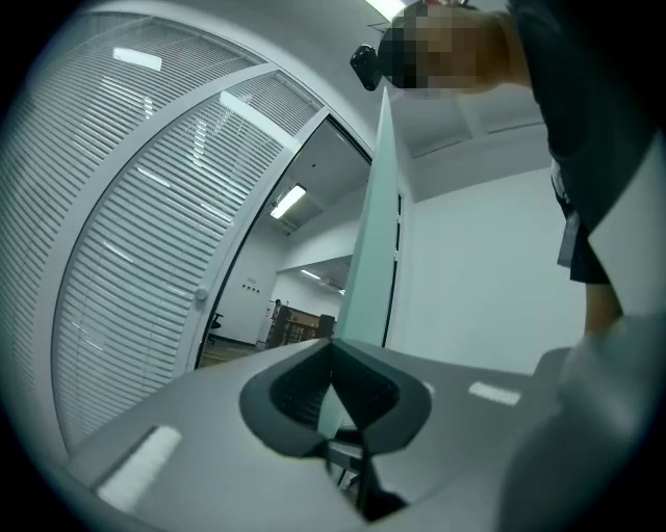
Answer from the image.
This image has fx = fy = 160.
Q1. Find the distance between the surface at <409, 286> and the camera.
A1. about 37.9 in

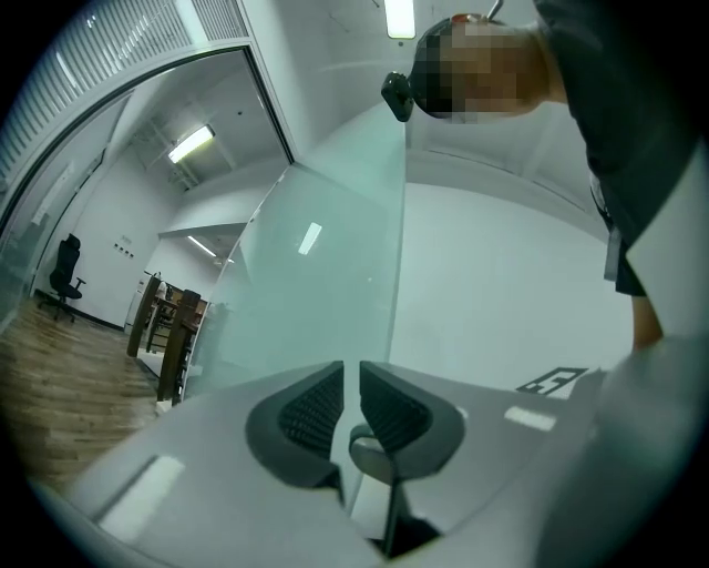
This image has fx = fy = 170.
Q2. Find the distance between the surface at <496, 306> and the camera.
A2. about 26.1 in

